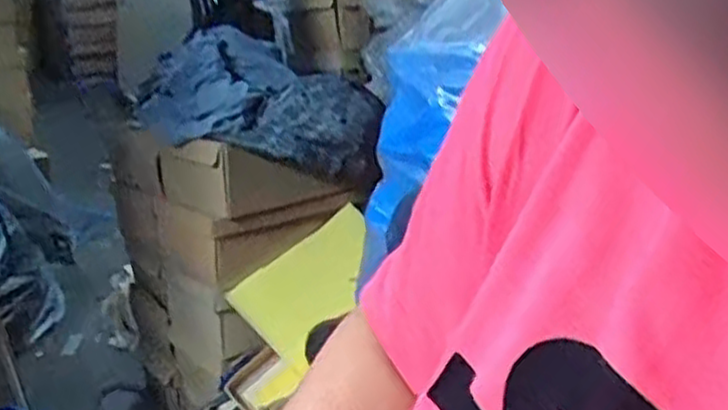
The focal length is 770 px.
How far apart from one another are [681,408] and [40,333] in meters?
1.575

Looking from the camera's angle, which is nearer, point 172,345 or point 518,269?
point 518,269

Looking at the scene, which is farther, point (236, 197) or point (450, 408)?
point (236, 197)

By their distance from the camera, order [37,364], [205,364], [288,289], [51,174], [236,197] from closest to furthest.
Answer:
[236,197], [288,289], [205,364], [37,364], [51,174]

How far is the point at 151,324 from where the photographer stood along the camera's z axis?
49.19 inches

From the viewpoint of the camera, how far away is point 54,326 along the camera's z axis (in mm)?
1612

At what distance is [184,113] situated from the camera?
3.400 ft

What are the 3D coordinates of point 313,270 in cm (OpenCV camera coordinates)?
(-7.6, 9.8, 116.0)

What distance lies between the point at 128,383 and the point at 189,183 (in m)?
0.546

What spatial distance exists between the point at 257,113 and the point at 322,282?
0.284 meters

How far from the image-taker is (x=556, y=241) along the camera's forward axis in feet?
0.711

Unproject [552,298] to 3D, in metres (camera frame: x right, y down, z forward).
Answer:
(0.051, 0.025, 0.209)

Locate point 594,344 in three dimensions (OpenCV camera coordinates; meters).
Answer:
(0.057, 0.035, 0.192)

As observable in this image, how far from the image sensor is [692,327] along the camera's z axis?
17.7cm

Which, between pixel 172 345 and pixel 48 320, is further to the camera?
pixel 48 320

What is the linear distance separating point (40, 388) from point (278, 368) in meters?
0.536

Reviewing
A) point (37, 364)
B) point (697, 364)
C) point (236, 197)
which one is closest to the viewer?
point (697, 364)

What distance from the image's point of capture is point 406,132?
825 mm

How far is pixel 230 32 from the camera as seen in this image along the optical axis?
3.657ft

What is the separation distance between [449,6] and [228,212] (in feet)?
1.346

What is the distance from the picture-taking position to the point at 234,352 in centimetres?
111.7

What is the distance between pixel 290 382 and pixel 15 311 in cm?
66.5

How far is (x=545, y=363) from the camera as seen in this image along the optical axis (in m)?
0.200
